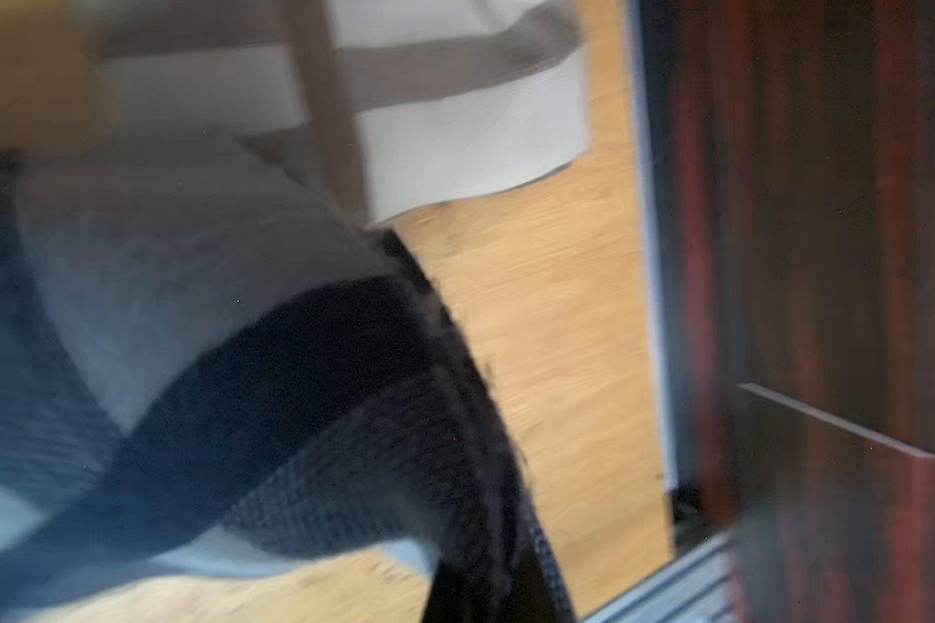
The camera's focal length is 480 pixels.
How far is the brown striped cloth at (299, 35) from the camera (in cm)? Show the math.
Physical span ≈ 23.9 cm
Edges: (95, 35), (580, 35)
Span in pixels = 580 − 95 = 485 px
Depth = focal length × physical span / span in pixels = 480 × 23.9 / 485 = 23.7 cm
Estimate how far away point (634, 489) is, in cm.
37.5
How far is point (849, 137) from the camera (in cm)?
25.0
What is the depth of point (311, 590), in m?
0.272
